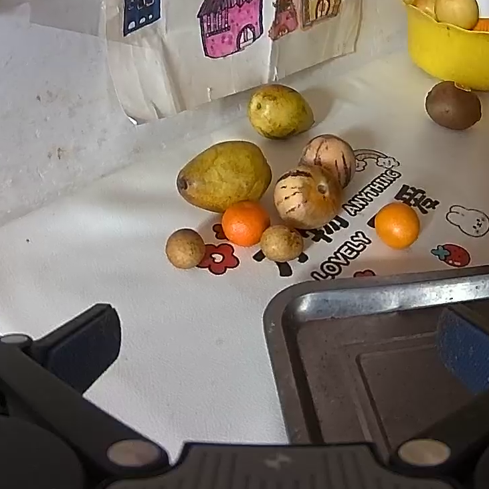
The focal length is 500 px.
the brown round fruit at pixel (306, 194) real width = 51 mm.
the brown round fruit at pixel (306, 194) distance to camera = 354 mm.
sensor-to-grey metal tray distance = 281 mm.
